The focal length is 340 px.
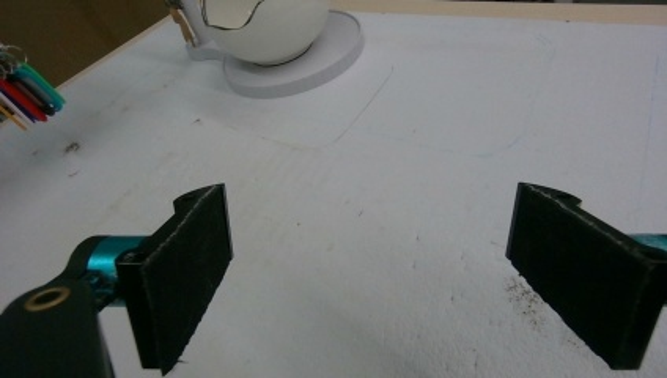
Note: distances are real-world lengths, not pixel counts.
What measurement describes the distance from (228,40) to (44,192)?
239mm

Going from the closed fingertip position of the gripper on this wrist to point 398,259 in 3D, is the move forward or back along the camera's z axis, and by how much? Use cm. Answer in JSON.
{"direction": "forward", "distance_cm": 9.5}

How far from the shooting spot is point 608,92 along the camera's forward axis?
0.256 m

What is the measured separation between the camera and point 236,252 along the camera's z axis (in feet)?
0.779

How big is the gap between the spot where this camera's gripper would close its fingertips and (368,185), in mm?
139

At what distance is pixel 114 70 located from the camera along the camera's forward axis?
50.6cm

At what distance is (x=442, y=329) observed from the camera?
0.176m

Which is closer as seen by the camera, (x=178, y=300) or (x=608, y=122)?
(x=178, y=300)

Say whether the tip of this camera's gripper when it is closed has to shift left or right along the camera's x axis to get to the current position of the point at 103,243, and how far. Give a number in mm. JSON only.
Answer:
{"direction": "left", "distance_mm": 60}

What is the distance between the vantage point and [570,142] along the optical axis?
0.234 m

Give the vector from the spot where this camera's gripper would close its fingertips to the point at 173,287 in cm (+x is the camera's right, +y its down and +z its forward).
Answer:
(-4.2, 1.4, -4.1)

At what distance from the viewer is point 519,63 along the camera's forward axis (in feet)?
0.987

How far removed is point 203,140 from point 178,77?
159 mm

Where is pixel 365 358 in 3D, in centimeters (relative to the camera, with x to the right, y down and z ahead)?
(1.7, 8.7, 17.5)

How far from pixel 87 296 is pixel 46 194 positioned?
1.205 feet

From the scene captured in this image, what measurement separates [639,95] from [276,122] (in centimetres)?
28.9

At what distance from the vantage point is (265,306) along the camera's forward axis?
207 mm

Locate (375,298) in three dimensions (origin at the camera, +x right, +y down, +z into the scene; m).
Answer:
(0.024, 0.063, 0.195)

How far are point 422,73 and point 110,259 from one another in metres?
0.311

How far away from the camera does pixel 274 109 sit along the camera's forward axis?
1.118 feet

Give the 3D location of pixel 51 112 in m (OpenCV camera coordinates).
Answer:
(-0.263, -0.071, 0.316)

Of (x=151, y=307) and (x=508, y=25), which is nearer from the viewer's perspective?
(x=151, y=307)

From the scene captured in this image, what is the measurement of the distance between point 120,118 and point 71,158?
0.068 metres

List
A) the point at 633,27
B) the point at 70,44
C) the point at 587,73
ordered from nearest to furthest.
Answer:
the point at 587,73 → the point at 633,27 → the point at 70,44

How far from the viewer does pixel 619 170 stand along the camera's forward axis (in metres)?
0.211

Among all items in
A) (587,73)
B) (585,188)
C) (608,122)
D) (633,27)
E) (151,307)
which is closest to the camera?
(151,307)

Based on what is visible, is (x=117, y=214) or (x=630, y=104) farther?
(x=117, y=214)
